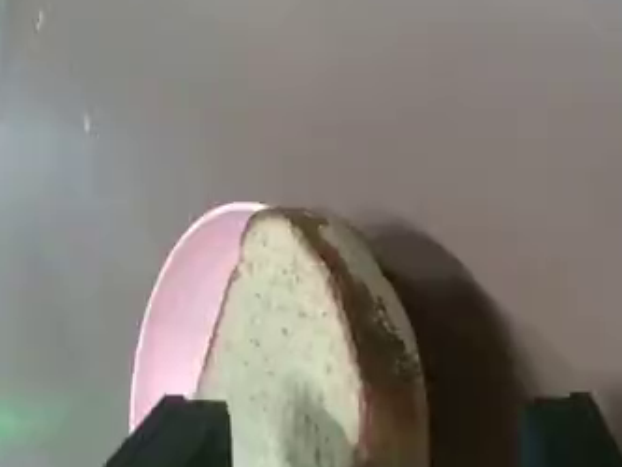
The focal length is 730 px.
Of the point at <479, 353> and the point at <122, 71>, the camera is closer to the point at <479, 353>.
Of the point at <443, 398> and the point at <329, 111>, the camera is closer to the point at <443, 398>.
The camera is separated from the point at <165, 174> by 16.2 inches.
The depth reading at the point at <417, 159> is 9.3 inches.
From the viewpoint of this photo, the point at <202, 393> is 9.9 inches away.
